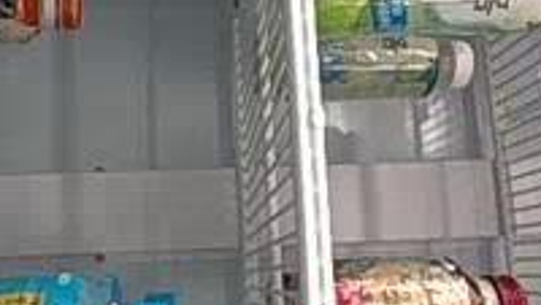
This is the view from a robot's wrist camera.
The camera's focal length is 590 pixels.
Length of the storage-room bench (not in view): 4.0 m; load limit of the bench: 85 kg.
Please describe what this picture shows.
The picture shows a grey shelf or bin split by a white wire divider, with several packaged goods lying on either side.

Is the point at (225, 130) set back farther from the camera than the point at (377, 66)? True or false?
true

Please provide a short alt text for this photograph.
Packaged products in grey compartments separated by a white wire rack.

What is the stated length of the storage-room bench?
4.0 m

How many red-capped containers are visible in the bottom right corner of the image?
One

